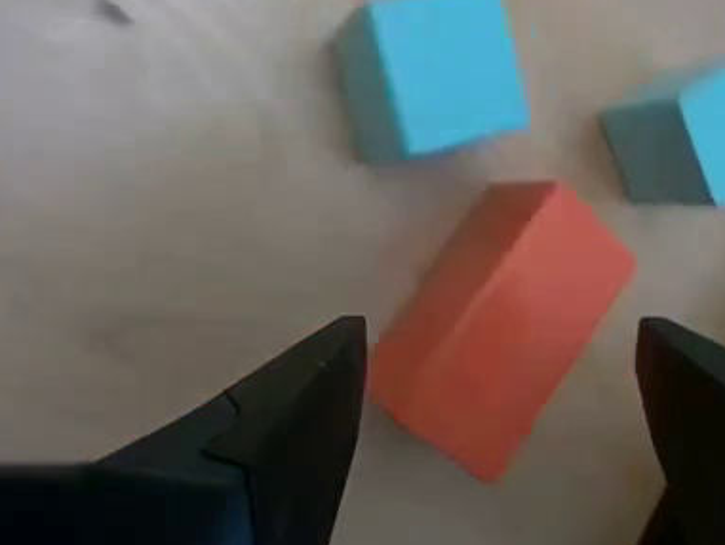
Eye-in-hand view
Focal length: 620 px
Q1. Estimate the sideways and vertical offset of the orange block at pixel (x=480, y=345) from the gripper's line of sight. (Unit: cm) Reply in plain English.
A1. About 0.3 cm to the left and 1.0 cm down.

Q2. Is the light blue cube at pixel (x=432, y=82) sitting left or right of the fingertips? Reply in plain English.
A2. Easy: left.

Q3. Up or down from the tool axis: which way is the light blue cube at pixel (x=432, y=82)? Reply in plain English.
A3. In the gripper's frame, pointing straight at the light blue cube at pixel (x=432, y=82) requires the gripper to move up.

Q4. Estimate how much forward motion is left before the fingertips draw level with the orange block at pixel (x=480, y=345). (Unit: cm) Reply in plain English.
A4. About 1.4 cm.

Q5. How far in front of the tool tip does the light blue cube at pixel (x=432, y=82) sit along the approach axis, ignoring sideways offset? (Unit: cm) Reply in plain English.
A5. Approximately 2.3 cm.

